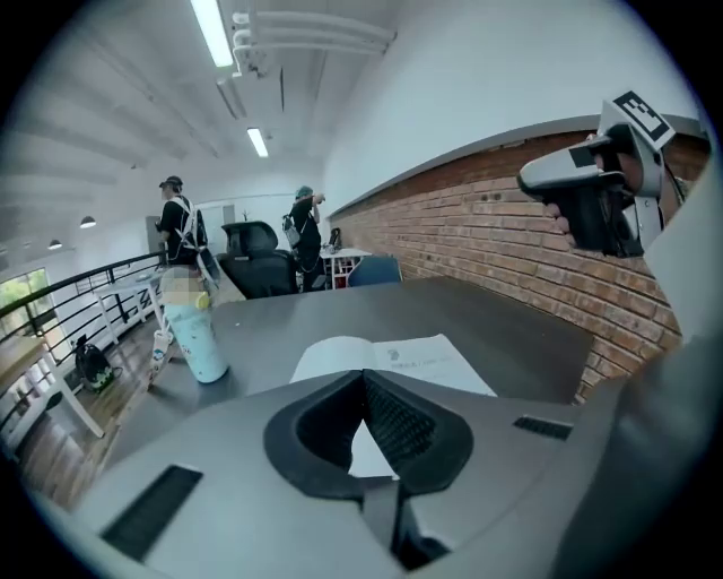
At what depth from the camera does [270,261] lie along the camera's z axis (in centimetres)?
86.6

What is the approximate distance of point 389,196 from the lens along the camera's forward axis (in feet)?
5.193

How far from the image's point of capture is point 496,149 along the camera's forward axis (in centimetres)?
56.1

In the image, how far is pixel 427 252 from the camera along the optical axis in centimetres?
119.3

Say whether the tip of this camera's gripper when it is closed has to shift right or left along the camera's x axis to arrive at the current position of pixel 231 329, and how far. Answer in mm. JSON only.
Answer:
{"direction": "left", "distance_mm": 406}

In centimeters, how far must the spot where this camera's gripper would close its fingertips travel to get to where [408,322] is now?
42.0

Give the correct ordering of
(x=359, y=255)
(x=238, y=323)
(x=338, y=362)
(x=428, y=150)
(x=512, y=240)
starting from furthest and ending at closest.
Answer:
(x=359, y=255) > (x=428, y=150) > (x=512, y=240) > (x=238, y=323) > (x=338, y=362)

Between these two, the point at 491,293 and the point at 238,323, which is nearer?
the point at 238,323

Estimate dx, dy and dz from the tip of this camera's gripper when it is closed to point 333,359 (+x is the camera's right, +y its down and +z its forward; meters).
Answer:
(-0.063, 0.103, 0.237)

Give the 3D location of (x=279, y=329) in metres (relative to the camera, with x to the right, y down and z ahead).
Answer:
(-0.233, 0.130, 0.467)

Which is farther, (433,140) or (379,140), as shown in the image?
(379,140)

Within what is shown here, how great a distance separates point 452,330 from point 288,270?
33.32 inches

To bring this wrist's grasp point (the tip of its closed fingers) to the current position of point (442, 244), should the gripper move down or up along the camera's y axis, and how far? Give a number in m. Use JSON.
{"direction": "up", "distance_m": 0.318}

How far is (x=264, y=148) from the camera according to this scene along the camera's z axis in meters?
2.769

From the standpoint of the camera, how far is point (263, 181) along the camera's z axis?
3.941 meters

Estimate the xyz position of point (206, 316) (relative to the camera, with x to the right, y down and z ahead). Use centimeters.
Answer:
(-28.0, 5.6, 25.1)

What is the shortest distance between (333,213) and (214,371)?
12.312ft

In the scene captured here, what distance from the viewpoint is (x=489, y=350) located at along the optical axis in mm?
352

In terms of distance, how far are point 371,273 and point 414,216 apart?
1.863 ft

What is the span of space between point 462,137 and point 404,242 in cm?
92.8

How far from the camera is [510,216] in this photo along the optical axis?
23.74 inches

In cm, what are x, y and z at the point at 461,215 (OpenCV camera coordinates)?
(58.4, -40.1, 86.6)

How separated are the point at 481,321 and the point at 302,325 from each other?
568 mm

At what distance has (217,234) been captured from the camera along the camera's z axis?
3.877 meters

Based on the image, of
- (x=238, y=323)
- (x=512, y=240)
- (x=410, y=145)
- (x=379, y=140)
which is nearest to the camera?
(x=238, y=323)

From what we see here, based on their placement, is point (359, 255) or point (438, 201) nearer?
point (438, 201)

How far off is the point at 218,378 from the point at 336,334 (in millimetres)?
296
